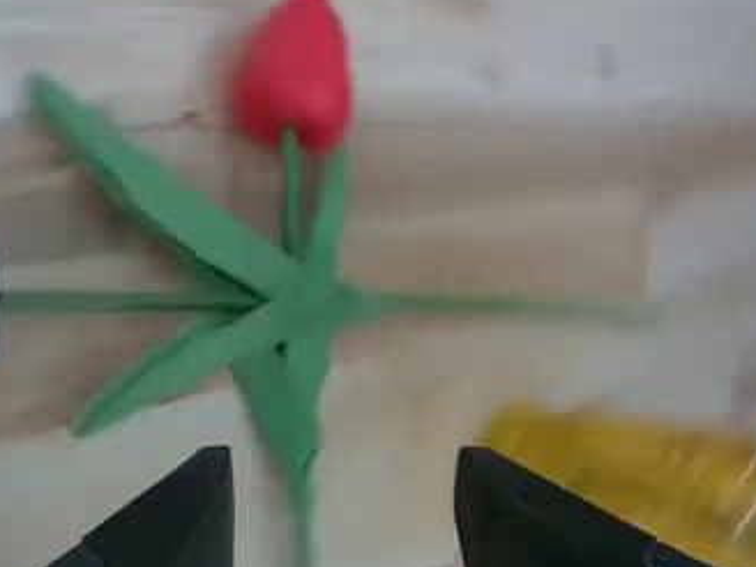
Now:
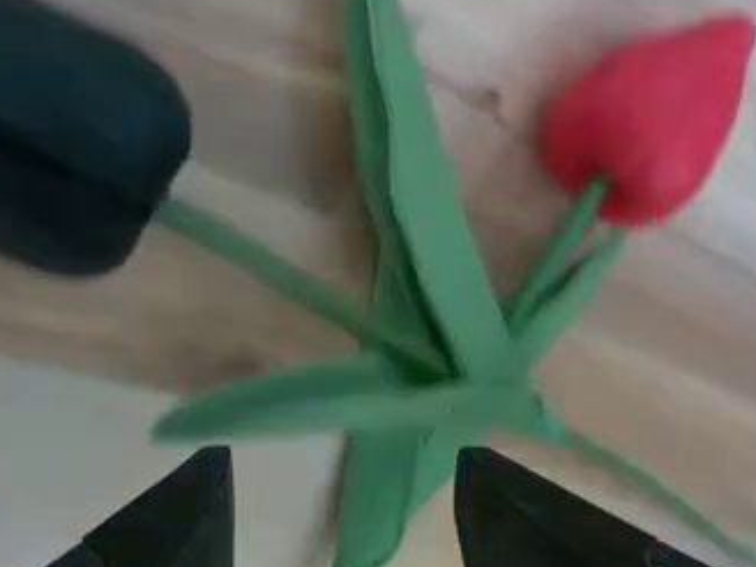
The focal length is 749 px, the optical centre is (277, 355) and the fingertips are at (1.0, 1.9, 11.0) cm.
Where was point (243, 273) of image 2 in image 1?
[84, 314]
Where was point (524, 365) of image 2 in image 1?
[327, 270]
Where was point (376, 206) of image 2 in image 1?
[150, 229]
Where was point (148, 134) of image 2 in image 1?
out of view
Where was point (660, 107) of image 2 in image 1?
[282, 65]
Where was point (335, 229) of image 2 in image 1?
[140, 254]
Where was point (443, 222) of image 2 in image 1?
[199, 214]
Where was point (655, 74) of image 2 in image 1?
[277, 48]
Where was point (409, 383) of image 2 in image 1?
[232, 319]
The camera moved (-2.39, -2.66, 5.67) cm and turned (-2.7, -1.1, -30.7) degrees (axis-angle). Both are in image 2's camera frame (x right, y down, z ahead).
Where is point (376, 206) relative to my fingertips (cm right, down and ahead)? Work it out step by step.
Match in image 1: (150, 229)
Lens distortion: small
Corrected for the turn = (150, 229) rotated by (2.7, 1.1, 30.7) degrees = (255, 150)
Parallax in x = 255 - 376 = -121 px
Pixels from centre = 255 - 277 = -22 px
Depth = (focal length * move right - pixels from centre * move ahead) / parallax = (749 * (-2.39) - (-22) * 5.67) / (-121) = (-1790.11 - (-124.74)) / (-121) = -1665.37 / (-121) = 13.8 cm
Right of the camera = (x - centre x) * depth / focal length = (376 - 277) * 13.8 / 749 = 1.8 cm
Down from the camera = (y - centre y) * depth / focal length = (206 - 355) * 13.8 / 749 = -2.7 cm
From the fingertips = (right, down, depth) - fingertips = (1.8, -2.7, 13.8) - (1.0, 1.9, 11.0) = (0.8, -4.6, 2.8) cm
Would closing now pinch that exact spot? no
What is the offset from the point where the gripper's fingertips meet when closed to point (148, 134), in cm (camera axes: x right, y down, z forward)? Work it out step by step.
Match in image 1: out of view, so can't triangulate
Estimated depth ~ 9.2 cm
Right of the camera = (x - centre x) * depth / focal length = (148 - 277) * 9.2 / 749 = -1.6 cm
Down from the camera = (y - centre y) * depth / focal length = (134 - 355) * 9.2 / 749 = -2.7 cm
From the fingertips = (right, down, depth) - fingertips = (-1.6, -2.7, 9.2) - (1.0, 1.9, 11.0) = (-2.6, -4.6, -1.8) cm
Would closing now pinch that exact spot? no
